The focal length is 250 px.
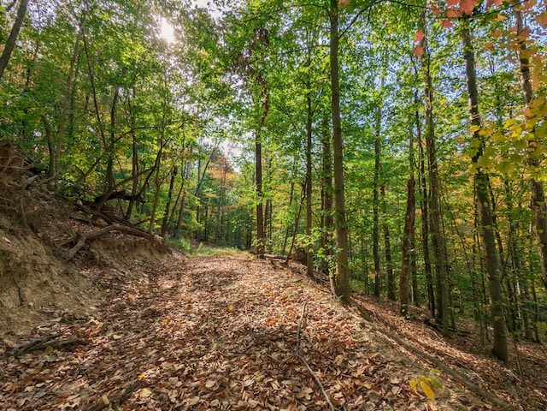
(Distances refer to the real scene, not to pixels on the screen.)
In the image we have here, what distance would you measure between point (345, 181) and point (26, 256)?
31.6 feet

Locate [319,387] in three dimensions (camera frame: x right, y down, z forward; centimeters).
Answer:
(52, 207, 282)

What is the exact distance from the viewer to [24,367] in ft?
10.0

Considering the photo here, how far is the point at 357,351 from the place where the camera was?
3395 mm

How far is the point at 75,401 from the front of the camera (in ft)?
8.71

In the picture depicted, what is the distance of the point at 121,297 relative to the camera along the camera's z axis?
537 centimetres

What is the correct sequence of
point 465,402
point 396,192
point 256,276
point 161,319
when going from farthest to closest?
1. point 396,192
2. point 256,276
3. point 161,319
4. point 465,402

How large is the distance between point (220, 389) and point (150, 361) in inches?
45.1

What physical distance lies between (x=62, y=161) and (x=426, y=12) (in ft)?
38.0

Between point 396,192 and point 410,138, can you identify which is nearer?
point 410,138

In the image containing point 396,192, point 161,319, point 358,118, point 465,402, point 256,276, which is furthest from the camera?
point 396,192

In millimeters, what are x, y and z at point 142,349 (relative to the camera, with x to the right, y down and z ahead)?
(-1925, 2113, 3621)

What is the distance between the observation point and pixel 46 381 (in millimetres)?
2918

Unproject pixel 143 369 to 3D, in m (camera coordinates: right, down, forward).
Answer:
(-1.67, 2.10, 3.16)

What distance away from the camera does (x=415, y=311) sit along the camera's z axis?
9688 mm

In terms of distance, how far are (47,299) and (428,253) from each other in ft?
33.2

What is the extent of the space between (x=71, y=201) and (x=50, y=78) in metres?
5.64

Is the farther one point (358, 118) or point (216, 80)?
point (358, 118)

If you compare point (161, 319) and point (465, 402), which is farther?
point (161, 319)

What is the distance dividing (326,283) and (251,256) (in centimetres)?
587

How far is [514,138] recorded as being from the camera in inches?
81.0

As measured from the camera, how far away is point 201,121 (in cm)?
952

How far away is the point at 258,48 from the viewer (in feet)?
18.0
